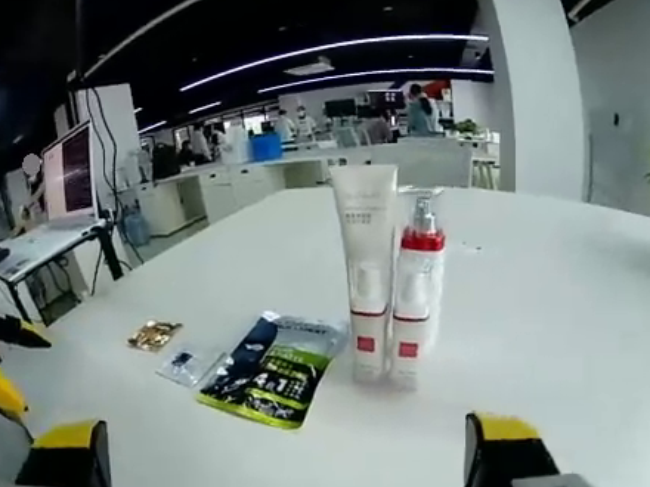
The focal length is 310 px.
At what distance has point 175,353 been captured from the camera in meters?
0.330

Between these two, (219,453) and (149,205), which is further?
(149,205)

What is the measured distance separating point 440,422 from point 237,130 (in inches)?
122.40

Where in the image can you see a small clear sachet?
(182, 365)

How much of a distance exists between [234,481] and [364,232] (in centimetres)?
23.5

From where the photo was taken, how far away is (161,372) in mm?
297

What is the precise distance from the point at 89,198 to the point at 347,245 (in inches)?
23.56

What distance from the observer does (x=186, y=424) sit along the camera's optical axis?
0.228 metres

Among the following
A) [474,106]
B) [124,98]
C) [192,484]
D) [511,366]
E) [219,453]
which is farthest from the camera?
[474,106]

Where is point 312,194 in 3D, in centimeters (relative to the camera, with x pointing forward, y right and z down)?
(111.0, -4.3, -17.9)

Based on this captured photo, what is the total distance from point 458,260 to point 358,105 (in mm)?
5005

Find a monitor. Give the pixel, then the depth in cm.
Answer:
(70, 168), 55.2 cm

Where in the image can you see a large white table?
(584, 329)

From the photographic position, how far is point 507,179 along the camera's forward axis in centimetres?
242.3

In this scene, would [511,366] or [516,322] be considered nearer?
[511,366]

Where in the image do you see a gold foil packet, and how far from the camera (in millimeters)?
(152, 335), 370 millimeters

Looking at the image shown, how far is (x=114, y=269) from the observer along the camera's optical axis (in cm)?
73.1

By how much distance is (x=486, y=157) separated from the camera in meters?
2.464

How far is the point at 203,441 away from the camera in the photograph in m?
0.210

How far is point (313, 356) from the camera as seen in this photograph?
30.7cm

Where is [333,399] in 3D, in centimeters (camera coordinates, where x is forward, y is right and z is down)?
(25.4, 1.0, 13.9)

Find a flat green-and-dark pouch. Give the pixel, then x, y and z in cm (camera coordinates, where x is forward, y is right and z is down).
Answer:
(276, 371), at (28.9, -4.7, 12.7)

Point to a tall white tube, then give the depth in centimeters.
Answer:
[367, 273], 23.5 centimeters
